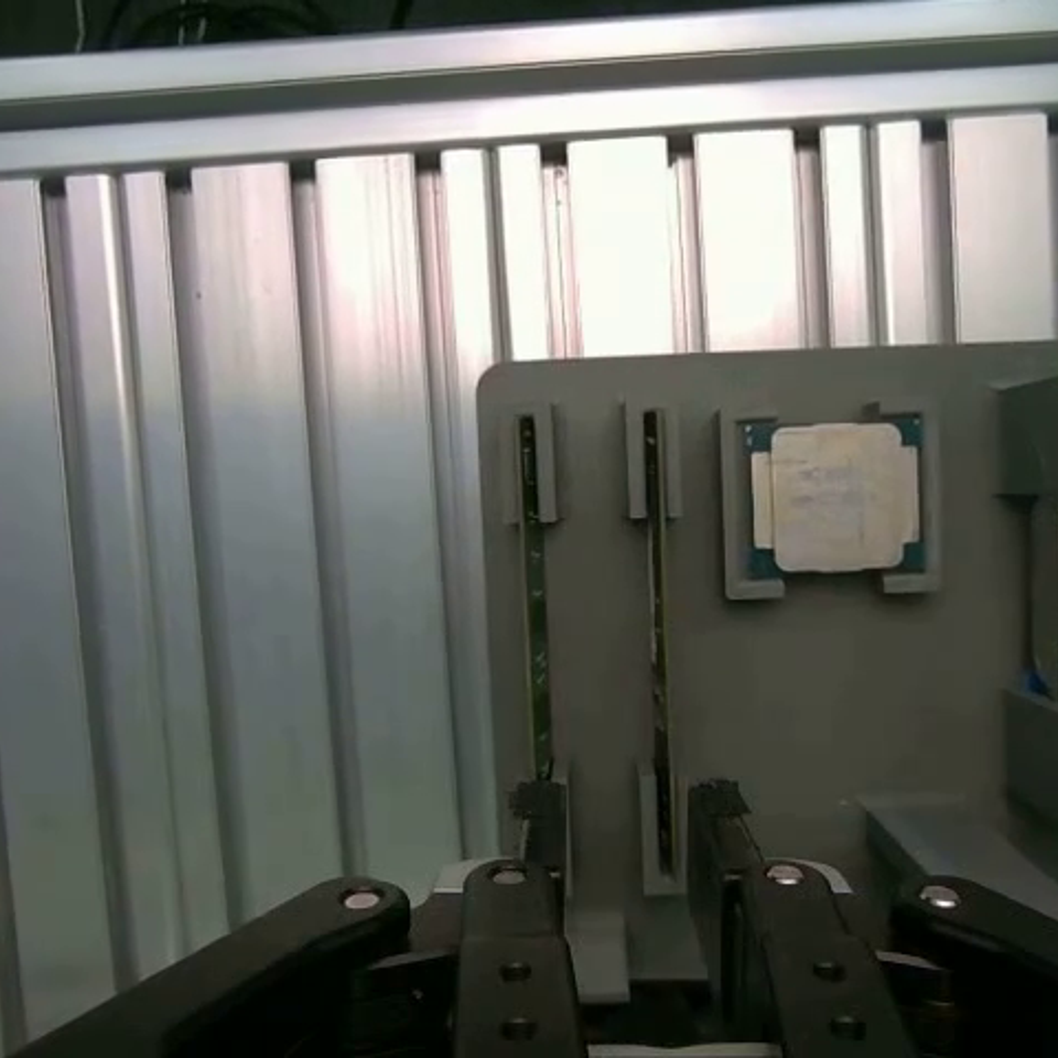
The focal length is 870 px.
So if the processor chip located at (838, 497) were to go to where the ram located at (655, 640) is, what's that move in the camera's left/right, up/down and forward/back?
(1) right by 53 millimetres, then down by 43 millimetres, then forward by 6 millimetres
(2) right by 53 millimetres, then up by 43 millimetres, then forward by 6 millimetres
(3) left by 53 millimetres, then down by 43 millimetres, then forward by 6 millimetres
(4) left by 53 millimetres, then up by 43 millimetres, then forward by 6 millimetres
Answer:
3
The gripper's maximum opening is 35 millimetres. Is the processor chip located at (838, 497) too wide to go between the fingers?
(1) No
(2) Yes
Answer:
2
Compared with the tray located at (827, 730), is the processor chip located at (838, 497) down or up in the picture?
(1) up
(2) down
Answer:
1
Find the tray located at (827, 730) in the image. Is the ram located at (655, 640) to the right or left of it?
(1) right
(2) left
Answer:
2
